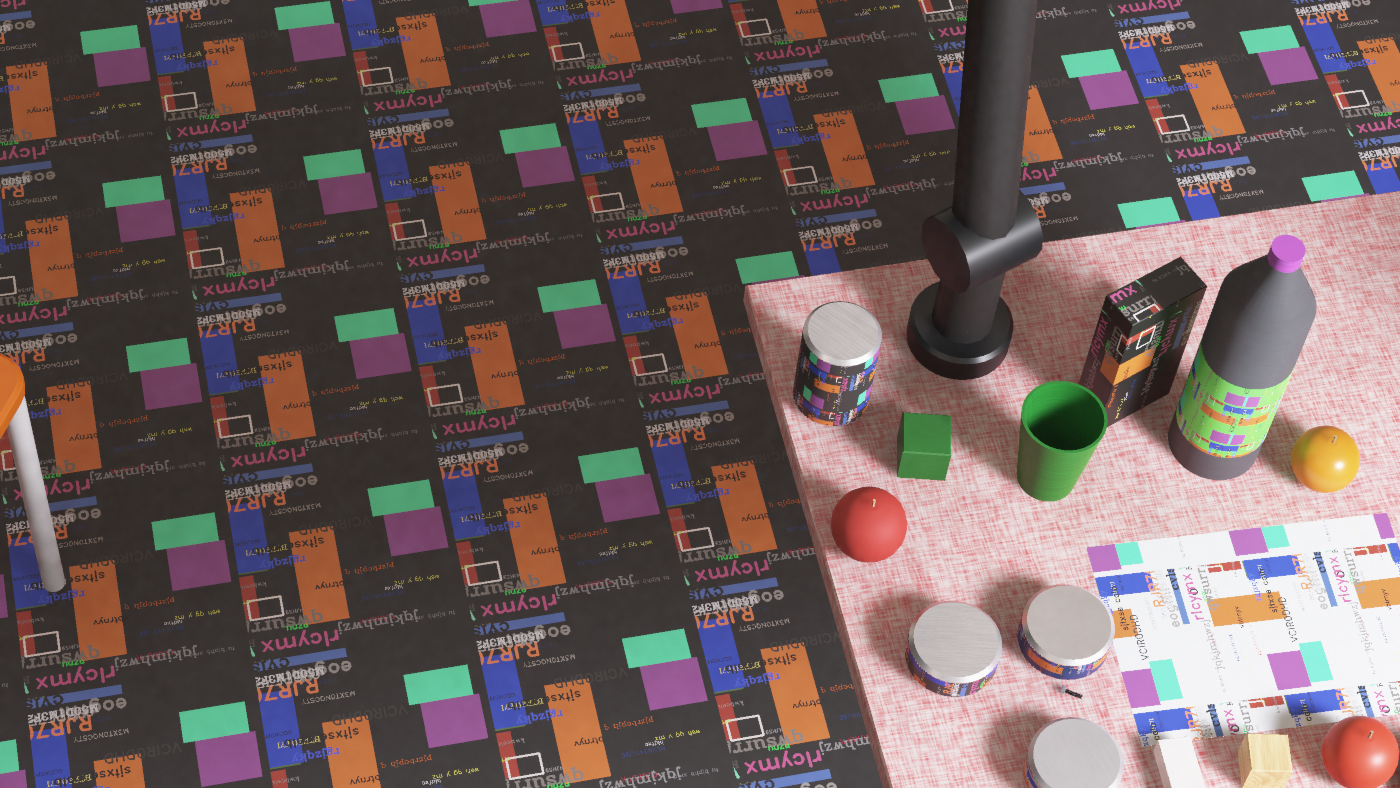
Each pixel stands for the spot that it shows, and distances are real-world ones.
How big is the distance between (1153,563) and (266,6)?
198.9cm

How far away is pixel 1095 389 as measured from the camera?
279.3 cm

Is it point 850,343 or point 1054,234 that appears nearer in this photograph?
point 850,343

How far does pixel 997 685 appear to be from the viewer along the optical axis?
2.67 m

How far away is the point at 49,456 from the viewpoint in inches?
150.46

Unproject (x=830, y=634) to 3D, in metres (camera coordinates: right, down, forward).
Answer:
(0.167, 0.307, 3.752)

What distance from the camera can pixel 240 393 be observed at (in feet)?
12.78

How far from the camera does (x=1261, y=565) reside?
9.042 feet

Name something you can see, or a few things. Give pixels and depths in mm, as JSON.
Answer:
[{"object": "cube", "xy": [923, 446], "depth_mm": 2750}, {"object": "can", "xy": [1066, 632], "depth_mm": 2661}]

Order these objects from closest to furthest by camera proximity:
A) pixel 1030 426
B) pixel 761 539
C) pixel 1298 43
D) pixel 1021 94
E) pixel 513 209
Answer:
pixel 1021 94 → pixel 1030 426 → pixel 761 539 → pixel 513 209 → pixel 1298 43

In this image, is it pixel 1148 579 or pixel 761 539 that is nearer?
pixel 1148 579

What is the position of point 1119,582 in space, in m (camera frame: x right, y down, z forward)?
(0.390, 0.175, 2.735)

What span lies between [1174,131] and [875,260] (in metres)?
0.51

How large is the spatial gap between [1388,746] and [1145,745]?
213 mm

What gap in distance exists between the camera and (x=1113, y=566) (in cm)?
274.4

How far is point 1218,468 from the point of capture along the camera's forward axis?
9.152ft

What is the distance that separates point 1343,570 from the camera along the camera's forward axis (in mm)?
2759

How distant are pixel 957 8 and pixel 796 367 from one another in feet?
5.52
